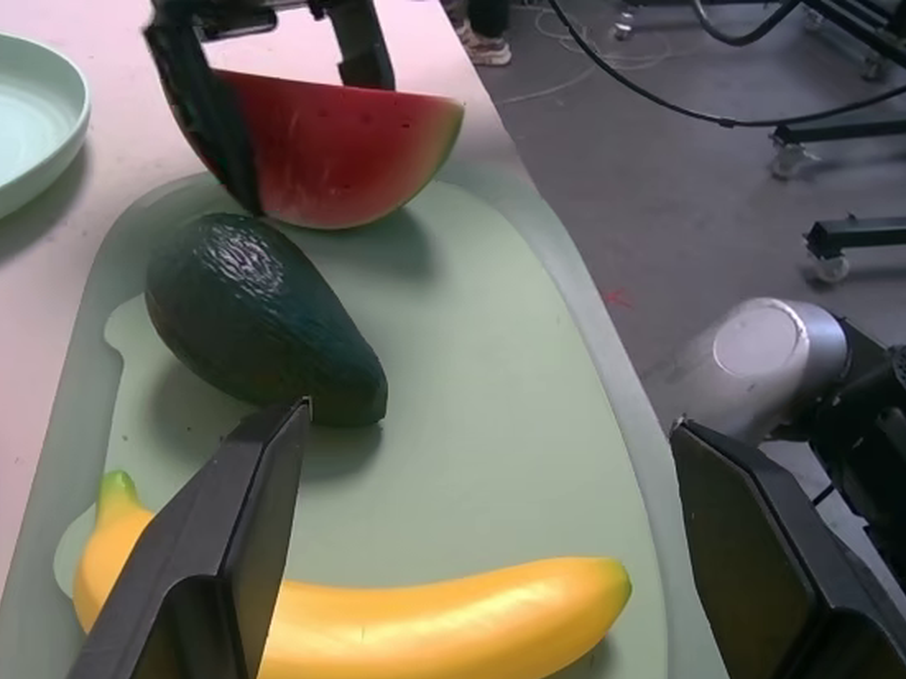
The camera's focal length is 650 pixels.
Does a band rising from the image's bottom edge touch the watermelon wedge before it touches the dark green avocado? Answer in JSON.

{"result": "no"}

Once the picture is rotated 180 degrees, which would have the smaller top-origin y pixel value, the watermelon wedge or the dark green avocado? Answer in JSON.

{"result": "the dark green avocado"}

